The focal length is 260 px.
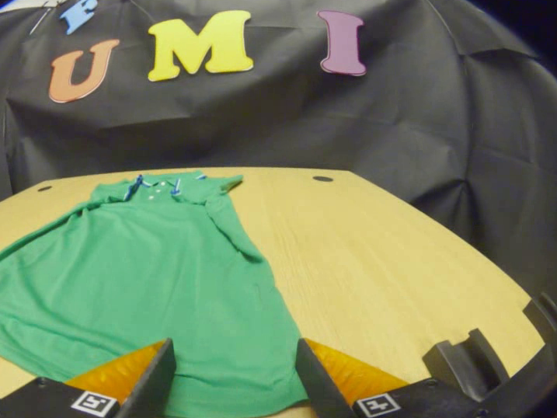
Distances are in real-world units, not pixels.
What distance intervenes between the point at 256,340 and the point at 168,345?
0.071m

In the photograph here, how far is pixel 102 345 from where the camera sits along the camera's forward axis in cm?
12.9

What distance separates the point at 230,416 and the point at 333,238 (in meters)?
0.280

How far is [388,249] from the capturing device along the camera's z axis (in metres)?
0.321

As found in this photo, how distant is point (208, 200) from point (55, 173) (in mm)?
829

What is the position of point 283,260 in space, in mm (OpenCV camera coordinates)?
(6, 66, 278)

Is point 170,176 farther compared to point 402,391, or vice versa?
point 170,176

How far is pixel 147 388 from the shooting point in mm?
72

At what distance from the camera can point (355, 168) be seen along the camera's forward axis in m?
0.815

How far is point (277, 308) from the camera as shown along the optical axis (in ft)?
0.655

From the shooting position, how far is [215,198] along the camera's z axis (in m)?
0.445

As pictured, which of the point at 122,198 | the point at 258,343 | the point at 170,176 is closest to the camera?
the point at 258,343

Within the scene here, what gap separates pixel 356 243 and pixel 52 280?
396 millimetres

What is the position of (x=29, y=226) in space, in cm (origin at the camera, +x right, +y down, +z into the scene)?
(-48.2, 1.8, 29.9)

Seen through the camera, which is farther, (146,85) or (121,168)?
(121,168)

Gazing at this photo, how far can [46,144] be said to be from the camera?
640 mm

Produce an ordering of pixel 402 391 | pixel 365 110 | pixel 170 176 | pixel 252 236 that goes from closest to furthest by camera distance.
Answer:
pixel 402 391
pixel 252 236
pixel 170 176
pixel 365 110

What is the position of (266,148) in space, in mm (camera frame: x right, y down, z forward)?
(-35, -227, 790)

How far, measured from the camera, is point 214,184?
20.32 inches

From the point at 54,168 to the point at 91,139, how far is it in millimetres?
243

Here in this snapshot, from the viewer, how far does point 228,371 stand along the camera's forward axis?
13.0 centimetres

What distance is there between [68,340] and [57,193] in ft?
2.055

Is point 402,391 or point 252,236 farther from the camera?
point 252,236
